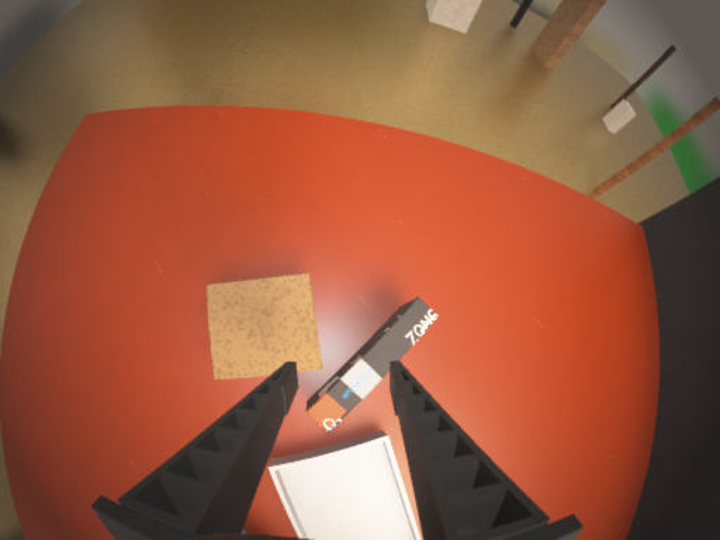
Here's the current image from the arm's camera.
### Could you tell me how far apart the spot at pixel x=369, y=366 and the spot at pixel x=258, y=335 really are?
8.0 centimetres

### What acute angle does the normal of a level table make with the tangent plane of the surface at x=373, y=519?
90°

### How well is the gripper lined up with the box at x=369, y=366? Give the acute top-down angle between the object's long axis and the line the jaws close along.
45°

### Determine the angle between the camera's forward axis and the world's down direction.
19°

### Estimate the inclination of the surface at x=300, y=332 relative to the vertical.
90°

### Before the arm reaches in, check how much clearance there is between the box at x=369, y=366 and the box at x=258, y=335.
1.2 centimetres

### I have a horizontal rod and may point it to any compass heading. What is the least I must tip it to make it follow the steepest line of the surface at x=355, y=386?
0°

